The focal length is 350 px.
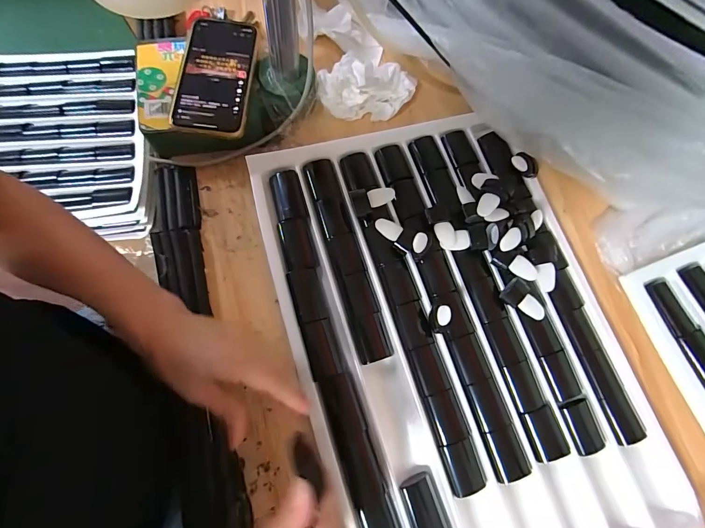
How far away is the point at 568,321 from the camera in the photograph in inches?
15.31

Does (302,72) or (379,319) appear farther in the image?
(302,72)

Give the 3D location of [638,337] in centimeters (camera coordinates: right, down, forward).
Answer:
(32.5, 8.4, 39.8)

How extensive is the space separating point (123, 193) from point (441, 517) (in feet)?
2.167

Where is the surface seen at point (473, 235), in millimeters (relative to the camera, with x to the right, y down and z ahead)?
(134, -31, 388)

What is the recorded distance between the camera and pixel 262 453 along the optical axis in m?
0.339

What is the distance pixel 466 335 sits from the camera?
36.3cm

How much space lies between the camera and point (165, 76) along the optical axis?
390mm

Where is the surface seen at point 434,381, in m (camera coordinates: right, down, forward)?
(0.083, 0.118, 0.352)

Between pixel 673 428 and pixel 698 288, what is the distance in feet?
0.513

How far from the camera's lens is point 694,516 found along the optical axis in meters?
0.336

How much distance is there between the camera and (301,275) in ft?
1.227

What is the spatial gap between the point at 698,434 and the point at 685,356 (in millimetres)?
81

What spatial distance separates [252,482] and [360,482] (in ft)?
0.341

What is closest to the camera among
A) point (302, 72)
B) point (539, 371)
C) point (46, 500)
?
point (46, 500)

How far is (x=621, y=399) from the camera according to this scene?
0.372 m

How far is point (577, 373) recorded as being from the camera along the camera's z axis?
0.375 m

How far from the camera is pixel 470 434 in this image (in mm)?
344

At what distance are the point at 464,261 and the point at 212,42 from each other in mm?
379

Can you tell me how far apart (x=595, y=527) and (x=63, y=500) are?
47.7 centimetres

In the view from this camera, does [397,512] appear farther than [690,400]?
No

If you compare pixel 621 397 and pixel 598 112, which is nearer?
pixel 598 112

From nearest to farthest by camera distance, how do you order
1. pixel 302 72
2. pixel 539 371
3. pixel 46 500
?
1. pixel 46 500
2. pixel 539 371
3. pixel 302 72
